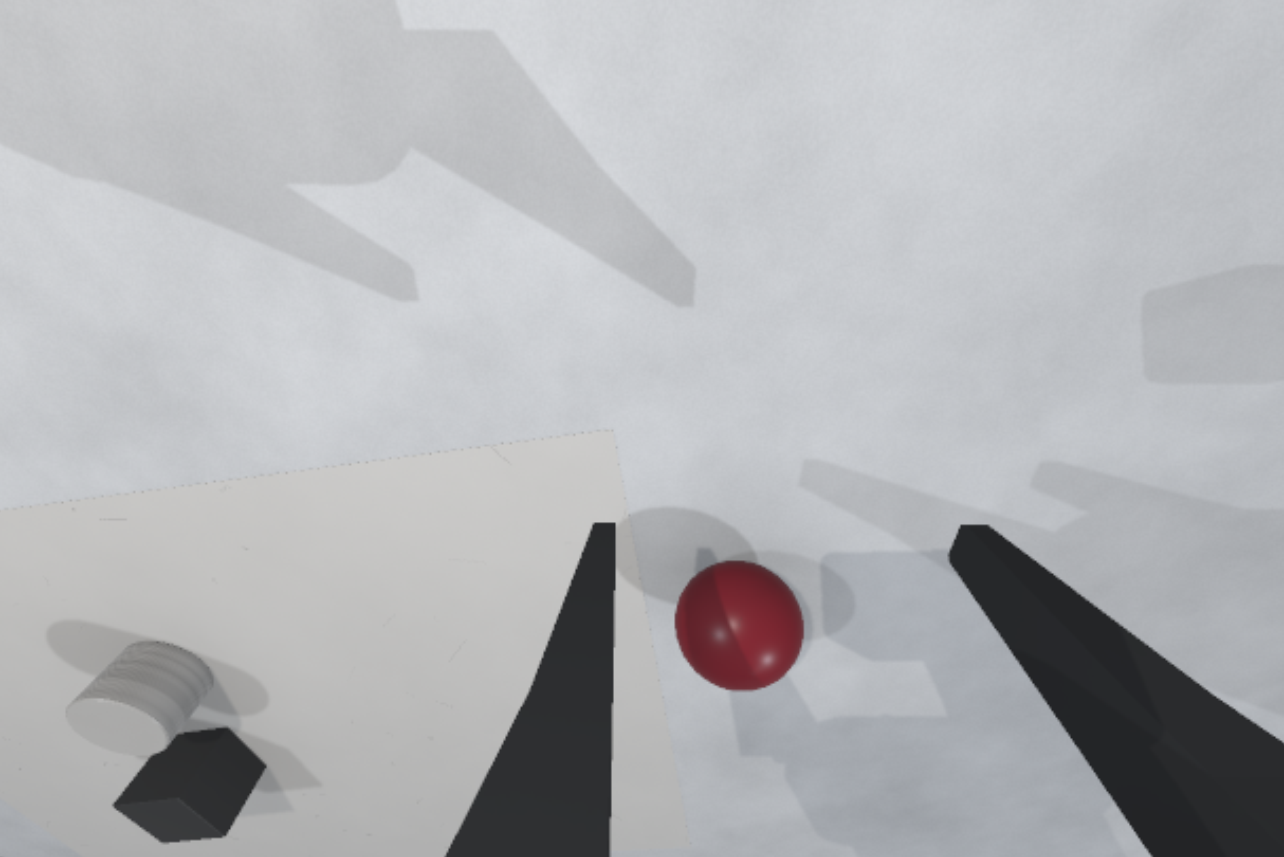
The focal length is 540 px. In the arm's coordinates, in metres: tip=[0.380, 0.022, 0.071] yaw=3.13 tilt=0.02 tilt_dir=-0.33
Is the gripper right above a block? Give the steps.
Block: pixel (193, 786)
Spot straight below the gripper: (733, 402)
Gap right in the picture ≈ -0.223 m
Gap up in the picture ≈ -0.174 m
Picture right, in the arm's axes = (cos(yaw), sin(yaw)) = (cos(3.13), sin(3.13)) = (-1.000, 0.012)
Picture up, in the arm's axes = (-sin(yaw), cos(yaw)) = (-0.012, -1.000)
Move = gap right × picture right + gap up × picture up = -0.223 × (-1.000, 0.012) + (-0.174) × (-0.012, -1.000) = (0.225, 0.171) m
Goal = tip + move = (0.380, 0.022) + (0.225, 0.171) = (0.605, 0.193) m
Length of the move = √(0.225² + 0.171²) = 0.283 m
Lined up (within 0.02 m)? 0.283 ≥ 0.02, so no
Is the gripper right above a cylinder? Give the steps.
Cylinder: pixel (140, 699)
Spot straight below the gripper: (733, 402)
Gap right in the picture ≈ -0.221 m
Gap up in the picture ≈ -0.116 m
Picture right, in the arm's axes = (cos(yaw), sin(yaw)) = (cos(3.13), sin(3.13)) = (-1.000, 0.012)
Picture up, in the arm's axes = (-sin(yaw), cos(yaw)) = (-0.012, -1.000)
Move = gap right × picture right + gap up × picture up = -0.221 × (-1.000, 0.012) + (-0.116) × (-0.012, -1.000) = (0.222, 0.113) m
Goal = tip + move = (0.380, 0.022) + (0.222, 0.113) = (0.602, 0.135) m
Length of the move = √(0.222² + 0.113²) = 0.249 m
Lined up (within 0.02 m)? 0.249 ≥ 0.02, so no
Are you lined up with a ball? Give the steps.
Ball: pixel (739, 625)
Spot straight below the gripper: (733, 402)
Gap right in the picture ≈ 0.002 m
Gap up in the picture ≈ -0.057 m
Picture right, in the arm's axes = (cos(yaw), sin(yaw)) = (cos(3.13), sin(3.13)) = (-1.000, 0.012)
Picture up, in the arm's axes = (-sin(yaw), cos(yaw)) = (-0.012, -1.000)
Move = gap right × picture right + gap up × picture up = 0.002 × (-1.000, 0.012) + (-0.057) × (-0.012, -1.000) = (-0.001, 0.057) m
Goal = tip + move = (0.380, 0.022) + (-0.001, 0.057) = (0.379, 0.079) m
Length of the move = √((-0.001)² + 0.057²) = 0.057 m
Lined up (within 0.02 m)? 0.057 ≥ 0.02, so no
